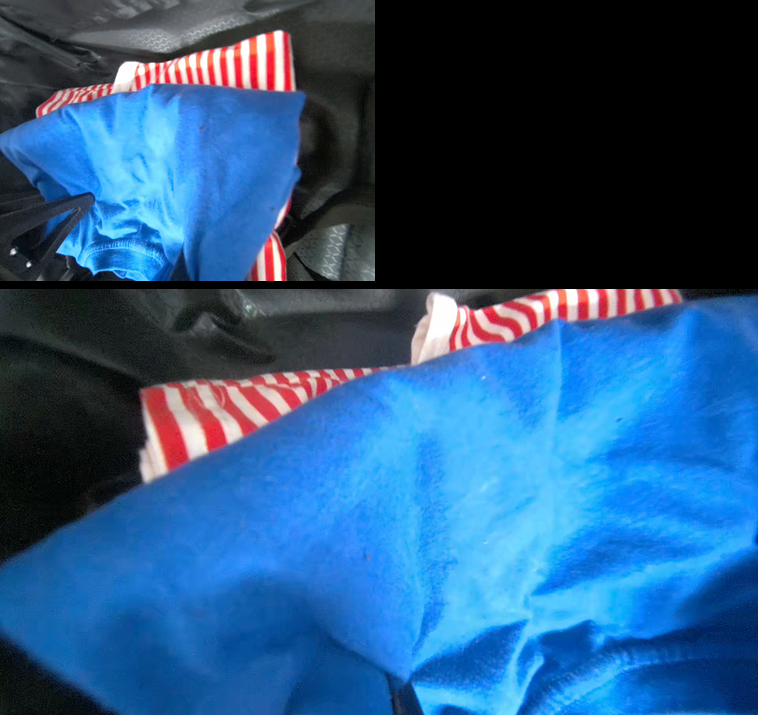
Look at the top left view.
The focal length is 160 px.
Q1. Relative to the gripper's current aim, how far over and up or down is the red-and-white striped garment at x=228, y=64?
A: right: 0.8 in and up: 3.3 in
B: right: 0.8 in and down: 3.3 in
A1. A: right: 0.8 in and up: 3.3 in

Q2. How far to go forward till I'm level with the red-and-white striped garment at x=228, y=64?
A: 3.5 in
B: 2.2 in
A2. B: 2.2 in

